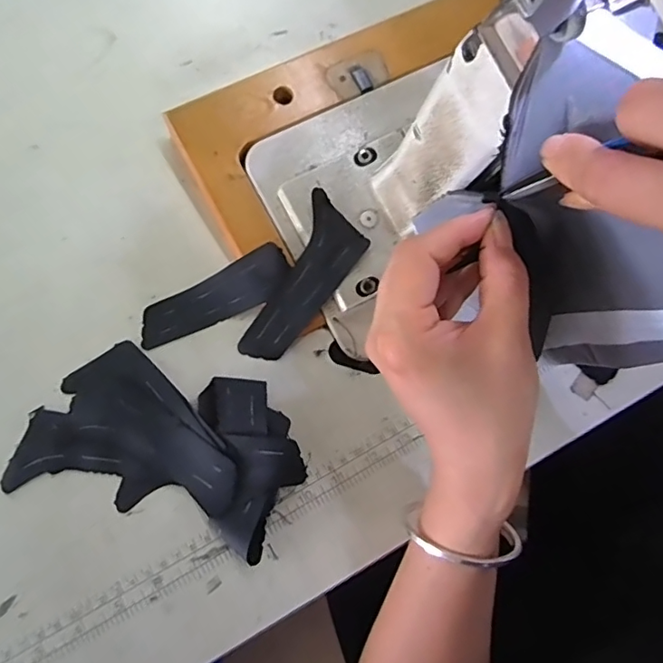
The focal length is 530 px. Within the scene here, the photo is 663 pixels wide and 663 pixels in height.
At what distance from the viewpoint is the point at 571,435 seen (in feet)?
1.206

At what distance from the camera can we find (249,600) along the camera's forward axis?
326mm

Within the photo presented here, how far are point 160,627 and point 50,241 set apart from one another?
0.274 meters

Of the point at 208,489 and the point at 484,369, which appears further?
the point at 208,489

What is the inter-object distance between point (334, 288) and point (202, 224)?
0.368 feet

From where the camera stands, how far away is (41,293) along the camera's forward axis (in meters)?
0.376

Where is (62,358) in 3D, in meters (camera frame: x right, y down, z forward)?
(-0.184, 0.018, 0.363)

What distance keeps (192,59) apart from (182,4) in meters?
0.053

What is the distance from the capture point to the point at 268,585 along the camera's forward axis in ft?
1.079

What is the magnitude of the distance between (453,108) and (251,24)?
25.9cm

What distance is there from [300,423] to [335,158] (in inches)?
7.60

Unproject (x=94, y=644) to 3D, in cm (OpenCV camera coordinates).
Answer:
(-14.2, 18.8, 31.8)

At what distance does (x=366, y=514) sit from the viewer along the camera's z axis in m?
0.344

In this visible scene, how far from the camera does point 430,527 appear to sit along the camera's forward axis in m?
0.270

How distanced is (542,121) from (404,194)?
0.141 meters

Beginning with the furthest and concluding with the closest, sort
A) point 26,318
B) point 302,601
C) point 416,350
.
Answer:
point 26,318 → point 302,601 → point 416,350

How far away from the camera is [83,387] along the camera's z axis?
359mm

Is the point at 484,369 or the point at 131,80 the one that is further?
the point at 131,80

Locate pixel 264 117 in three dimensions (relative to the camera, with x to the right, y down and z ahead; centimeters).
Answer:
(-5.0, -15.8, 39.0)

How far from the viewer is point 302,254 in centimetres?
37.2

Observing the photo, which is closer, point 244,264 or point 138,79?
point 244,264

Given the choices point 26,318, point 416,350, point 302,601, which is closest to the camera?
point 416,350

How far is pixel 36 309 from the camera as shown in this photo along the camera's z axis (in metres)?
0.373
